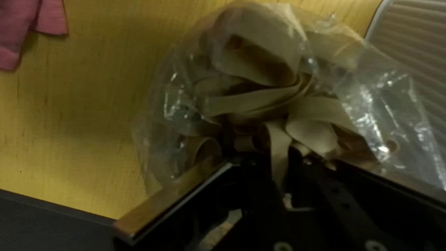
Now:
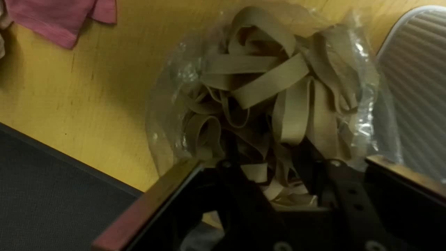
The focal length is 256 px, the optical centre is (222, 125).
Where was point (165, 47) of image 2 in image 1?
[131, 58]
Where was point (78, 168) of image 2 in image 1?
[41, 208]
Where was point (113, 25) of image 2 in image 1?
[64, 37]
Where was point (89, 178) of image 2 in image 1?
[56, 217]
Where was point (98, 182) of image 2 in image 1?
[68, 220]
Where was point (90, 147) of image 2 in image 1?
[53, 182]
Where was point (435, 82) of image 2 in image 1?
[443, 68]
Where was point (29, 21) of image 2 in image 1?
out of view
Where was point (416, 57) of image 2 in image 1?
[412, 43]
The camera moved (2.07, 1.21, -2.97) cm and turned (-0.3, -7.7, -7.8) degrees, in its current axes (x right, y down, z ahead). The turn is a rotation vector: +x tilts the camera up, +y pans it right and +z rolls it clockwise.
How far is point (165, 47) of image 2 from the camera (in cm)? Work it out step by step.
Same point in image 1: (131, 58)
Lens distortion: small
With the camera's turn undone = (131, 58) rotated by (0.3, 7.7, 7.8) degrees = (178, 50)
Disparity in x = 178 − 165 = 13 px
Pixels from centre = 178 − 222 = -44 px
Depth = (focal length × move right − pixels from centre × move ahead) ÷ disparity = (256 × 2.07 − (-44) × (-2.97)) ÷ 13 = (529.92 − 130.68) ÷ 13 = 399.24 ÷ 13 = 30.7 cm
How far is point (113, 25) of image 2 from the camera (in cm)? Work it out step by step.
Same point in image 1: (64, 37)
Lens distortion: small
With the camera's turn undone = (64, 37) rotated by (0.3, 7.7, 7.8) degrees = (120, 24)
Disparity in x = 120 − 113 = 7 px, too small to triangulate
Depth by eye ≈ 31.1 cm
